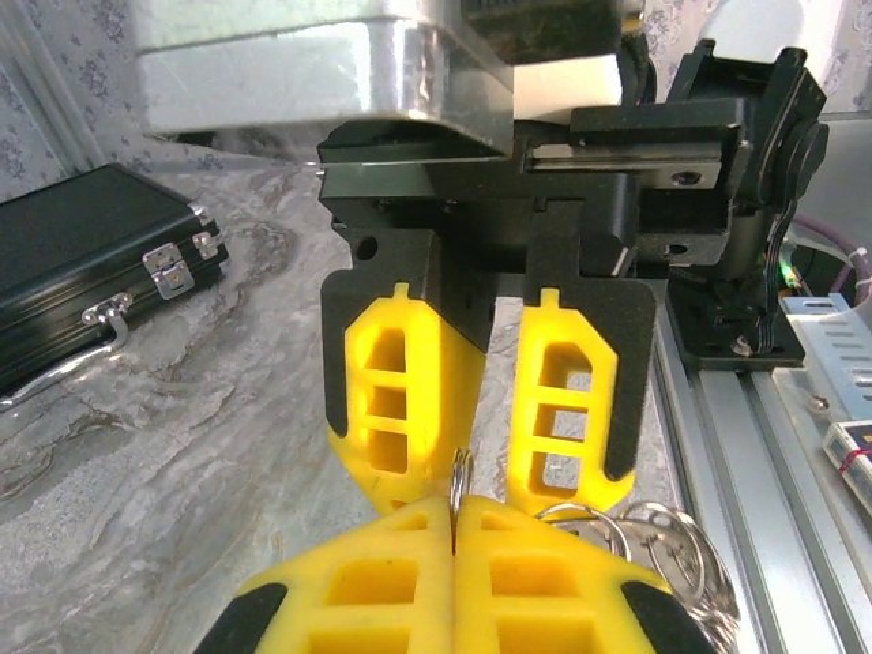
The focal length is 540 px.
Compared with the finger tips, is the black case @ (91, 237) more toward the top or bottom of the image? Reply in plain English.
The black case @ (91, 237) is closer to the top edge than the finger tips.
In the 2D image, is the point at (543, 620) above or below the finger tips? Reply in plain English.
In the 2D image, the point at (543, 620) is below the finger tips.
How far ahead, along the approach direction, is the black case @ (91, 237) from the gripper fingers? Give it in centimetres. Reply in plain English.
The black case: 32.2 centimetres.
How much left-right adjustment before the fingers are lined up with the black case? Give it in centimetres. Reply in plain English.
Looks like 27.3 centimetres left.
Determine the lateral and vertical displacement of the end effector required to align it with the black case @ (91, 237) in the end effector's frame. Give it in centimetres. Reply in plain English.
The gripper should go 27.3 centimetres left and 4.0 centimetres down.
